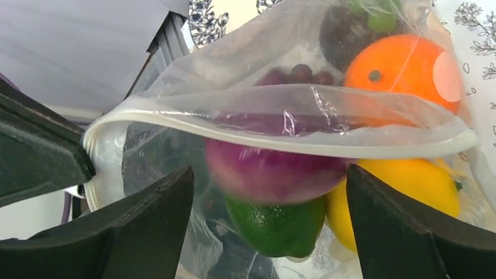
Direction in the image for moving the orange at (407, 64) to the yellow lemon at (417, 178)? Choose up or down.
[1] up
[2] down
[2]

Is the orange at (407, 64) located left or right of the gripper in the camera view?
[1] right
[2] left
[1]

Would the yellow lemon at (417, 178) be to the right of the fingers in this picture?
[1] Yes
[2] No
[1]

